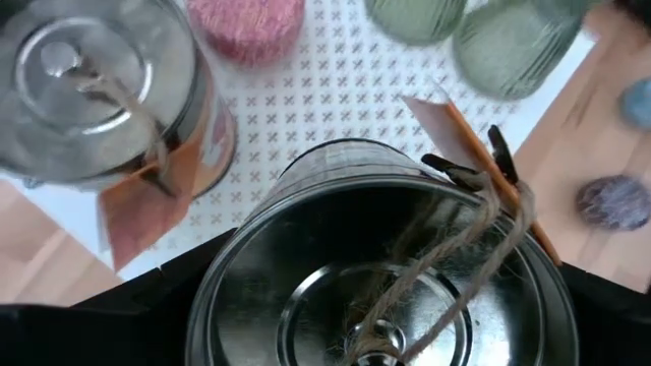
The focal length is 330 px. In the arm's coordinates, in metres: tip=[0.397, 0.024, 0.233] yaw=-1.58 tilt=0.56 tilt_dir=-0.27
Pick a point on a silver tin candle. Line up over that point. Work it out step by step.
Silver tin candle: at (377, 253)
Where the gripper would land: (358, 243)
Gap right in the image ≈ -0.005 m (measured parallel to the ground, though from here the point appears right of the landing spot)
Gap up in the image ≈ -0.003 m
Image right, in the arm's axes = (cos(yaw), sin(yaw)) = (cos(-1.58), sin(-1.58)) = (-0.009, -1.000)
Image up, in the arm's axes = (-sin(yaw), cos(yaw)) = (1.000, -0.009)
Move = gap right × image right + gap up × image up = -0.005 × (-0.009, -1.000) + (-0.003) × (1.000, -0.009) = (-0.003, 0.005) m
Goal = tip + move = (0.397, 0.024) + (-0.003, 0.005) = (0.394, 0.029) m
Distance to move = √((-0.003)² + 0.005²) = 0.006 m
Lined up already (within 0.02 m)? 0.006 < 0.02, so yes
